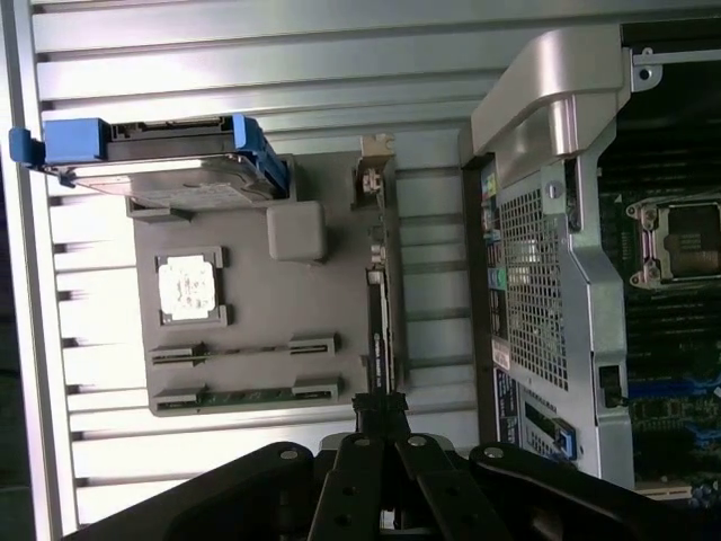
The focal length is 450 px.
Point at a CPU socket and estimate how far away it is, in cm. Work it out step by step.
Location: (679, 247)
Edge pixels: (673, 200), (675, 286)
Apparent size = √((675 − 673)² + (286 − 200)²) = 86 px
Physical size ≈ 6.9 cm
Depth = focal length × physical size / apparent size = 450 × 6.9 / 86 = 36.1 cm
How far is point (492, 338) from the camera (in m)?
0.353
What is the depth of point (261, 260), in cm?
36.1
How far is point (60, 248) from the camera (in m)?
0.371
